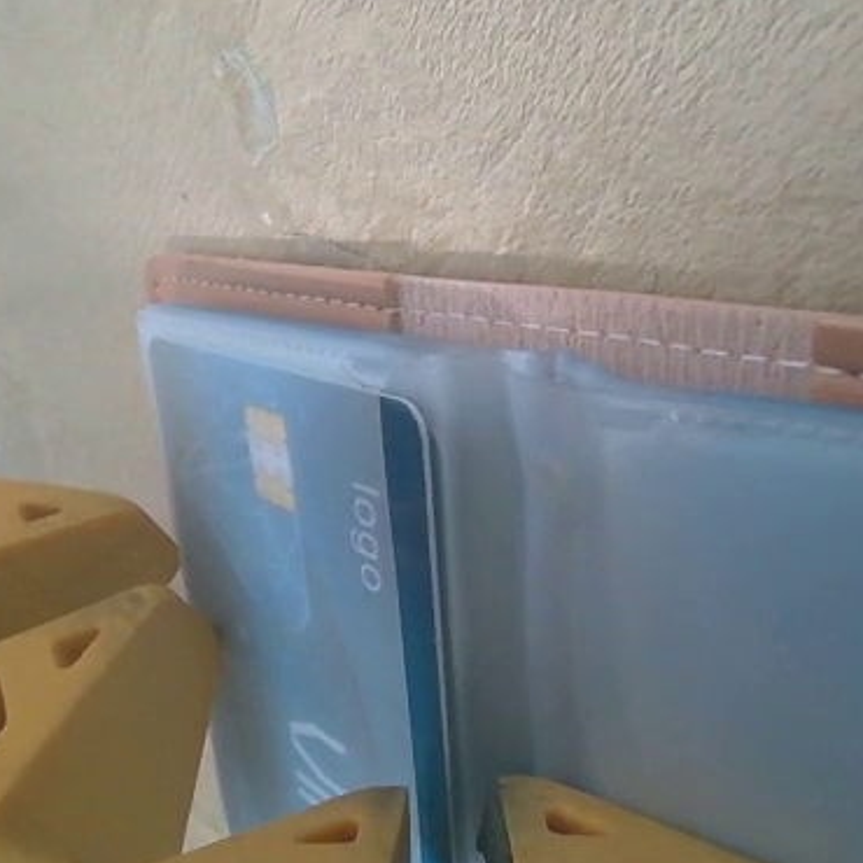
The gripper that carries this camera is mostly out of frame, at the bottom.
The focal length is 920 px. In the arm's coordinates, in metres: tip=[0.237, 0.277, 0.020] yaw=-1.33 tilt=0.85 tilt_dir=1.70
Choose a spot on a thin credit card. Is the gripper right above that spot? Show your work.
Thin credit card: pixel (302, 486)
Where the gripper would land: (469, 814)
Gap right in the picture ≈ -0.028 m
Gap up in the picture ≈ 0.028 m
Picture right, in the arm's axes = (cos(yaw), sin(yaw)) = (cos(-1.33), sin(-1.33)) = (0.238, -0.971)
Picture up, in the arm's axes = (-sin(yaw), cos(yaw)) = (0.971, 0.238)
Move = gap right × picture right + gap up × picture up = -0.028 × (0.238, -0.971) + 0.028 × (0.971, 0.238) = (0.021, 0.034) m
Target = tip + move = (0.237, 0.277) + (0.021, 0.034) = (0.258, 0.311) m
Distance to move = √(0.021² + 0.034²) = 0.040 m
Lined up (within 0.02 m)? 0.040 ≥ 0.02, so no
